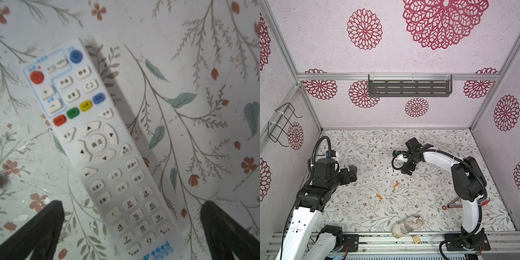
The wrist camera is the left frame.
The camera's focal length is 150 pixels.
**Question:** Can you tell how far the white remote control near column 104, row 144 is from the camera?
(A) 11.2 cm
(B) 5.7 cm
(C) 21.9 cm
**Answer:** A

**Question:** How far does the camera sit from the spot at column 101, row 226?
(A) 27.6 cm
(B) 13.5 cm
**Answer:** B

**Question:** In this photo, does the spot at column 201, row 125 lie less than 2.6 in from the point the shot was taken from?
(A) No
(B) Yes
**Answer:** A

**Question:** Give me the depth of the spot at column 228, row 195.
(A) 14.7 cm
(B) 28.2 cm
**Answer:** A

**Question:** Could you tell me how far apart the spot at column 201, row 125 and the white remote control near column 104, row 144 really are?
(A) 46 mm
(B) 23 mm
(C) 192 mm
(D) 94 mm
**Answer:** D

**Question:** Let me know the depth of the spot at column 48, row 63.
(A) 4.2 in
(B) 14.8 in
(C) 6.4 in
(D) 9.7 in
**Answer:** A

